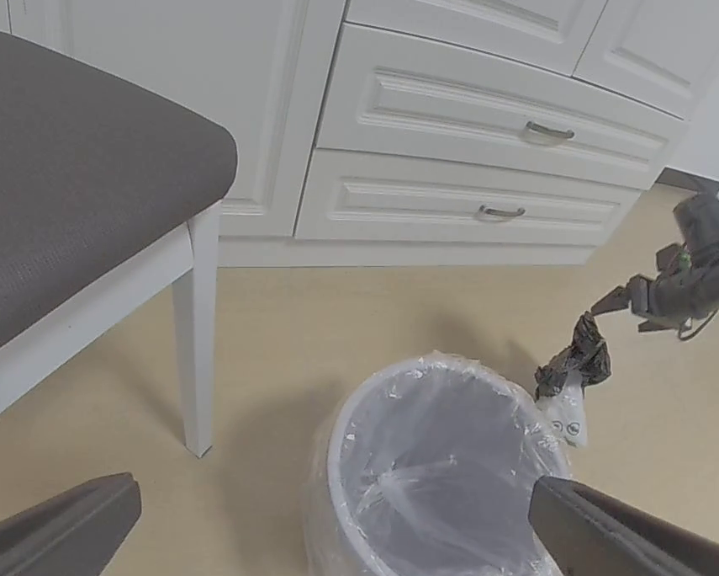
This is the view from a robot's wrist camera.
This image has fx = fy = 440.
The segment joining the surface at (59, 515) and the surface at (166, 35) has a length of 530 mm.
Depth comparison of the surface at (59, 515) and the surface at (36, 281): the farther is the surface at (36, 281).
Between the surface at (284, 384) and the surface at (484, 518), the one that comes first in depth is the surface at (484, 518).
